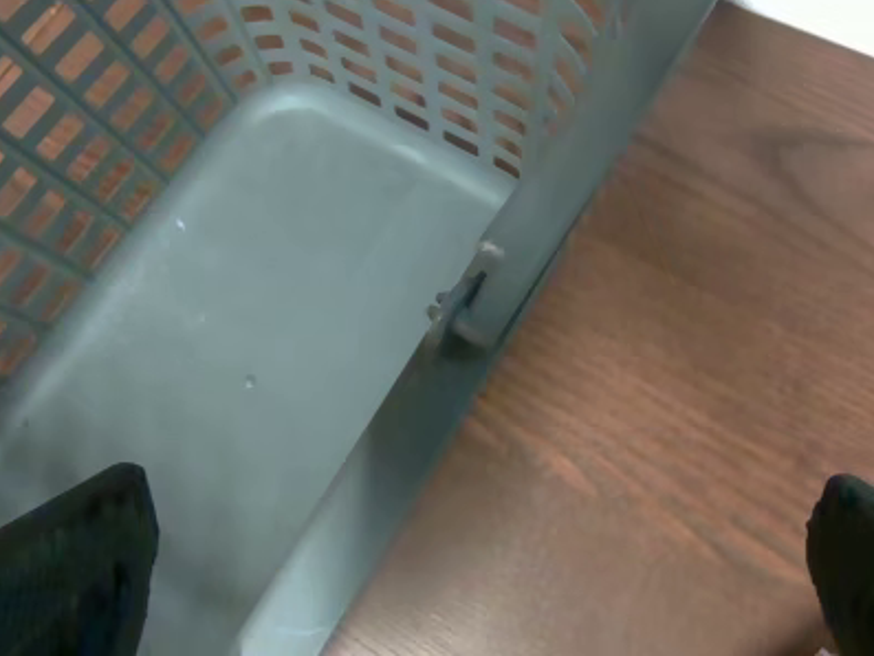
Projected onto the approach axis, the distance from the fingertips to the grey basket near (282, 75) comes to 38.9 centimetres.
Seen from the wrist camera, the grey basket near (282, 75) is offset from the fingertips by 13.4 centimetres to the left.
